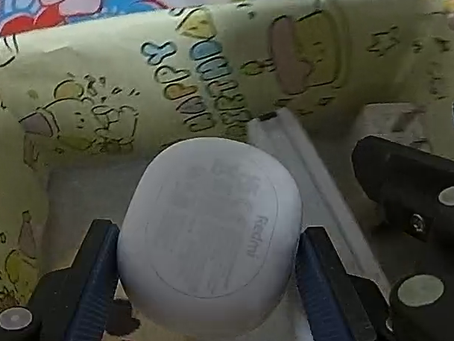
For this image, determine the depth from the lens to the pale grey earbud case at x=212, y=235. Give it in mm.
106
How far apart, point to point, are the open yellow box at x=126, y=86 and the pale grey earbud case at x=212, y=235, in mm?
77
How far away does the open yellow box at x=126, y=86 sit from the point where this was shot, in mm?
165
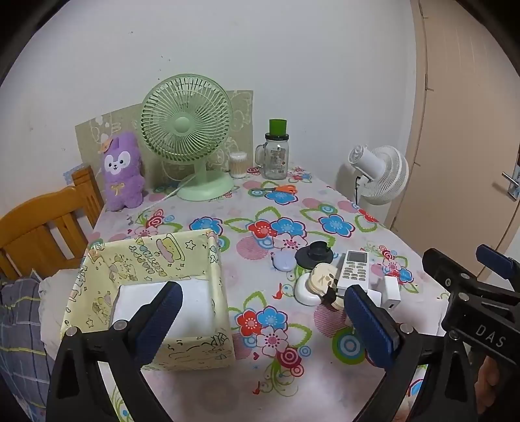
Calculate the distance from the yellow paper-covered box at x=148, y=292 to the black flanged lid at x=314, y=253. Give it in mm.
282
